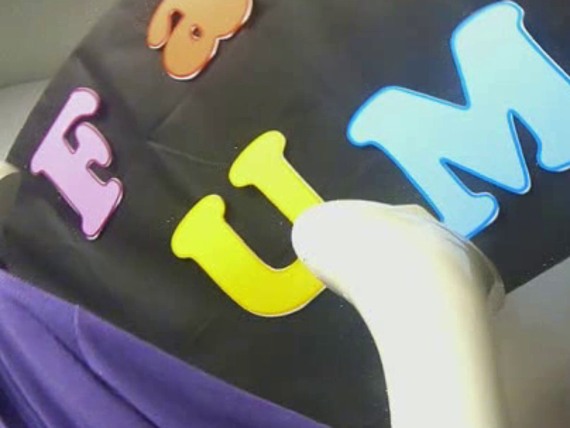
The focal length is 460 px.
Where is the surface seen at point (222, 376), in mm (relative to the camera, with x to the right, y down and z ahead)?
(-153, 380, 943)

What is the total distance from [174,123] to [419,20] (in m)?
0.494

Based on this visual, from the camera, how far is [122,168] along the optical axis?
0.966 m

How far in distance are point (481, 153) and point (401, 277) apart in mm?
596

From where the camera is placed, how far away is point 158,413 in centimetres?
31.4

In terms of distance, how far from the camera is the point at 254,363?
35.54 inches

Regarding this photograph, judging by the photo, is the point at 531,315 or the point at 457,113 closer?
the point at 531,315

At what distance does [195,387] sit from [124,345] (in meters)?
0.066

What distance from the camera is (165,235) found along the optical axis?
3.087 feet

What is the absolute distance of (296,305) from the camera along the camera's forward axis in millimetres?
839

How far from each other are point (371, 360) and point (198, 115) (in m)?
0.625

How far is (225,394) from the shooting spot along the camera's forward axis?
332mm

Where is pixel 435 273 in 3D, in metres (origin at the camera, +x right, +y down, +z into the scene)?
(0.045, 0.020, 0.132)

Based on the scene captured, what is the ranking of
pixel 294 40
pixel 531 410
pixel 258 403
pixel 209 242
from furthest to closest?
pixel 209 242 → pixel 294 40 → pixel 258 403 → pixel 531 410

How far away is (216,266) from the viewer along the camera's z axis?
901mm

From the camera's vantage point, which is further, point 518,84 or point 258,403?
point 518,84

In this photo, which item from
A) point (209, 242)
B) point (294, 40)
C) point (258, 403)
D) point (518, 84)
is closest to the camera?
point (258, 403)

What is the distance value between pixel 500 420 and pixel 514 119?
2.101 feet

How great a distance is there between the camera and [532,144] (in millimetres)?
619

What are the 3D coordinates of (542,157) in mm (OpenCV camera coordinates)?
(370, -113, 614)

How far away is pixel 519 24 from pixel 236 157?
21.13 inches

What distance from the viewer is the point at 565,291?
1.169 feet

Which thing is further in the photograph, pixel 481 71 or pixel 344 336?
pixel 344 336
